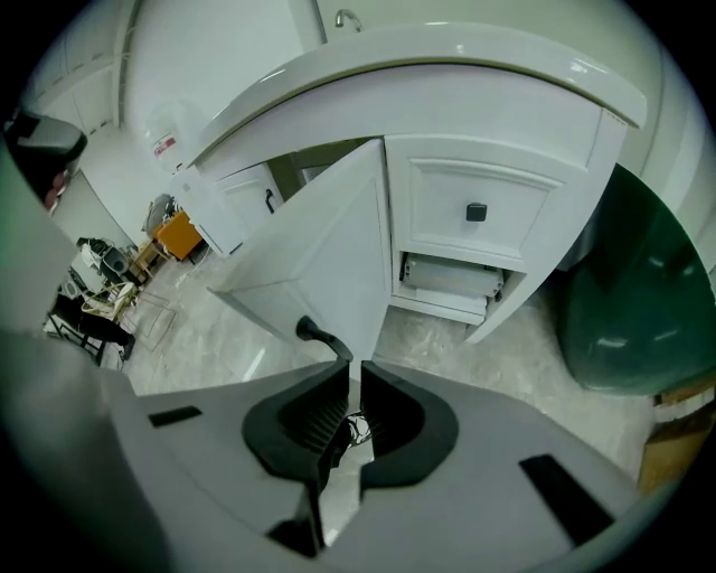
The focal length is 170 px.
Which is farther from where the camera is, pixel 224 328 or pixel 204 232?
pixel 204 232

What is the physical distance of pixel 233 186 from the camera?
0.396 meters

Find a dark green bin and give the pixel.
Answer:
(650,301)

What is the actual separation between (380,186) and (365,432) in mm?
672

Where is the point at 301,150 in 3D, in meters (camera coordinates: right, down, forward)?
(-0.105, -0.244, 0.260)

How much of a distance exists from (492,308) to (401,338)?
36.7 cm

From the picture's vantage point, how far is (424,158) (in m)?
0.192

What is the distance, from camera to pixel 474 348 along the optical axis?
22.44 inches

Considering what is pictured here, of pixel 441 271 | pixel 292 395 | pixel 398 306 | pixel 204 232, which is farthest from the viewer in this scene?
pixel 204 232

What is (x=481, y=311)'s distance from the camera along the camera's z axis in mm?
453

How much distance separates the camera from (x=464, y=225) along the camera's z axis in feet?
0.803

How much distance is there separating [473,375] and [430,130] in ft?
2.407

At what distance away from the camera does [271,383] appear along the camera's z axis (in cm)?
6.8

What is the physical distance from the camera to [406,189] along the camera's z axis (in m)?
0.243

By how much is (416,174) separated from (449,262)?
0.825 ft

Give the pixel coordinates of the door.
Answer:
(326, 263)

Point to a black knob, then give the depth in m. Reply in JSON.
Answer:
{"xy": [476, 210], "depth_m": 0.212}

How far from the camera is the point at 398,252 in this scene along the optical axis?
386 mm

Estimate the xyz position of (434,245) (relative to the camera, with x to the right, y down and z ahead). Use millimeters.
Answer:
(145, -69, 302)

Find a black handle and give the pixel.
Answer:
(318,332)

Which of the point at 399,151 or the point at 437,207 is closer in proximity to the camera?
the point at 399,151
